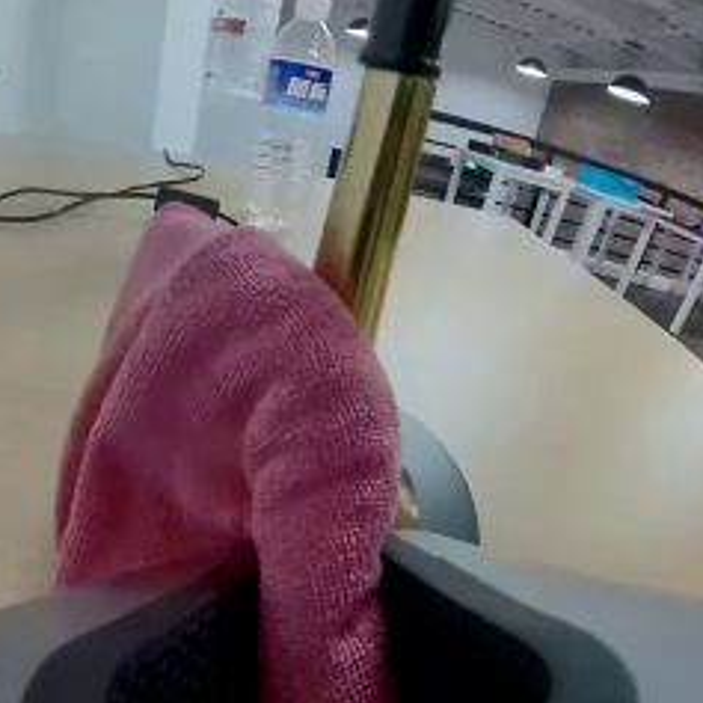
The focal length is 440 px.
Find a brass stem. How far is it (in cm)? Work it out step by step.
Location: (360, 232)
Opposite edges: (333, 190), (405, 208)
Span in the image = √((405 - 333)² + (208 - 190)²) = 74 px
True span ≈ 1.7 cm
Distance = focal length · true span / span in the image = 440 · 1.7 / 74 = 10.1 cm
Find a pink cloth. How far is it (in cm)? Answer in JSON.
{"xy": [235, 419], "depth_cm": 10.2}
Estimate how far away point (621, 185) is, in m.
2.959
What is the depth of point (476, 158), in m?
3.040
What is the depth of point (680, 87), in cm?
419.9
